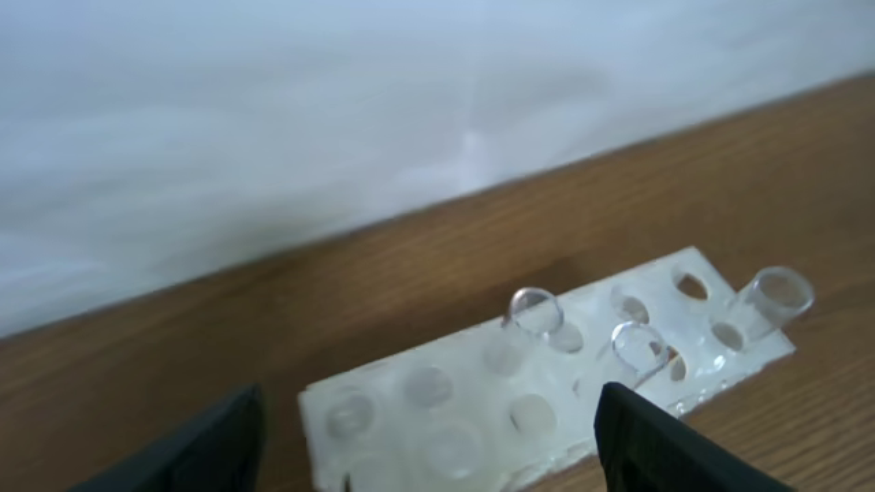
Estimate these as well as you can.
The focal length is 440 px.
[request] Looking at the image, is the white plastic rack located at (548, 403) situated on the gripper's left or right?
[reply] Right.
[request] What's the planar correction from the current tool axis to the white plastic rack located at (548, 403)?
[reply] 0.041 m right / 0.048 m down.
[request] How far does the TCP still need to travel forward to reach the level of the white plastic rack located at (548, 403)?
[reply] 0.051 m.
